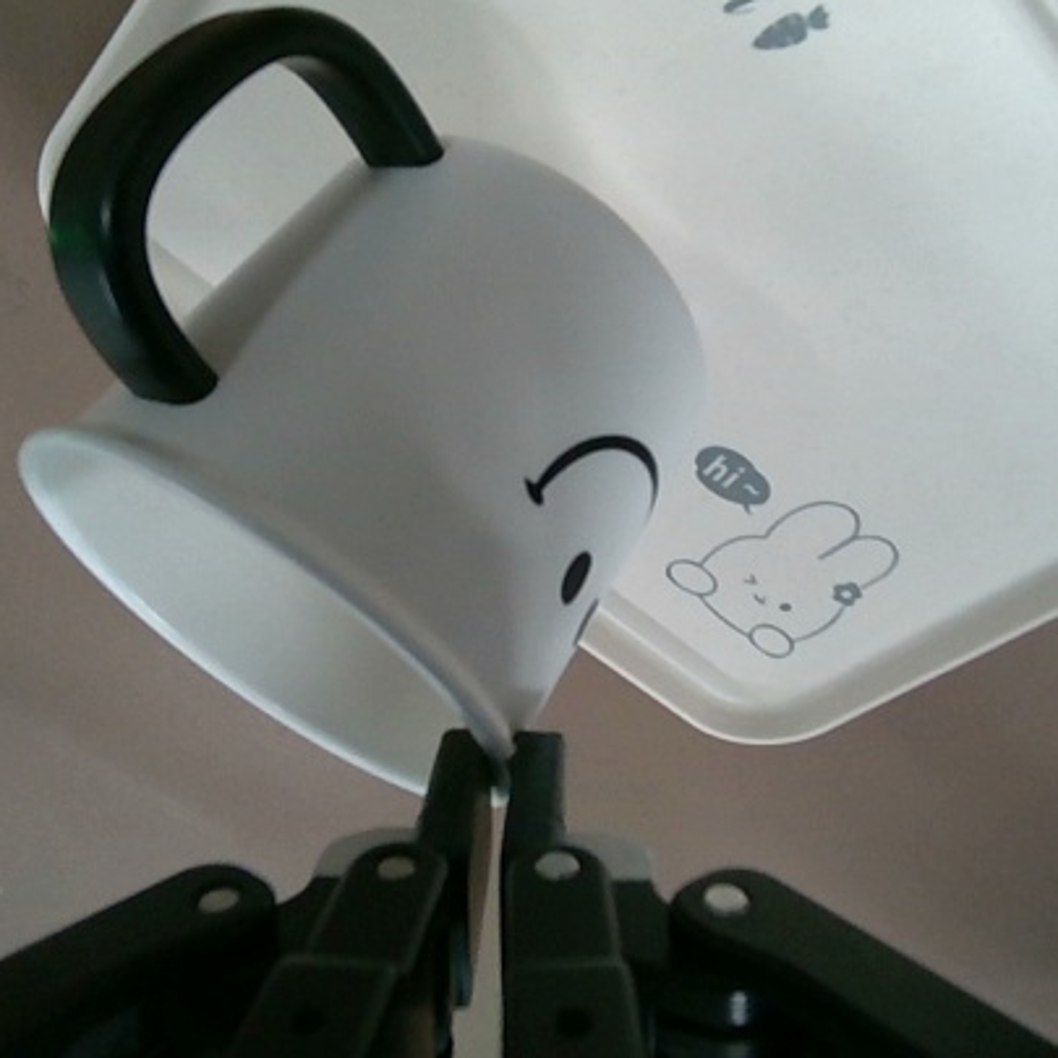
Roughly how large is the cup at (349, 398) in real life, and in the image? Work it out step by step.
Actual size ≈ 9.9 cm
Opposite edges: (52, 193), (611, 579)
Size in the image = √((611 − 52)² + (579 − 193)²) = 679 px
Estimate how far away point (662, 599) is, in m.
0.341
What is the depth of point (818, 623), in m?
0.342
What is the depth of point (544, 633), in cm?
15.1
